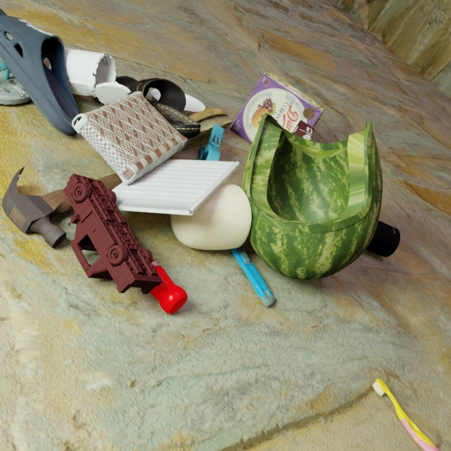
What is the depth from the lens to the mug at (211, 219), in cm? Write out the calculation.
Edges: (170, 217), (251, 217)
Physical span across the view ≈ 12.1 cm
Span in pixels = 251 - 170 = 81 px
Focal length ≈ 640 px
Depth = focal length * physical span / span in pixels = 640 * 12.1 / 81 = 95.6 cm
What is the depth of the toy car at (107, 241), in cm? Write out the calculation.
Edges: (72, 174), (146, 294)
Physical span across the view ≈ 17.6 cm
Span in pixels = sqrt((146 - 72)^2 + (294 - 174)^2) = 141 px
Depth = focal length * physical span / span in pixels = 640 * 17.6 / 141 = 79.9 cm
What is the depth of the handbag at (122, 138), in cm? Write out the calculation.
Edges: (71, 121), (186, 141)
Physical span across the view ≈ 17.9 cm
Span in pixels = sqrt((186 - 71)^2 + (141 - 121)^2) = 117 px
Depth = focal length * physical span / span in pixels = 640 * 17.9 / 117 = 97.9 cm
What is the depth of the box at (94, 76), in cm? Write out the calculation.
Edges: (71, 90), (131, 91)
Physical span across the view ≈ 10.2 cm
Span in pixels = sqrt((131 - 71)^2 + (91 - 90)^2) = 60 px
Depth = focal length * physical span / span in pixels = 640 * 10.2 / 60 = 108.8 cm
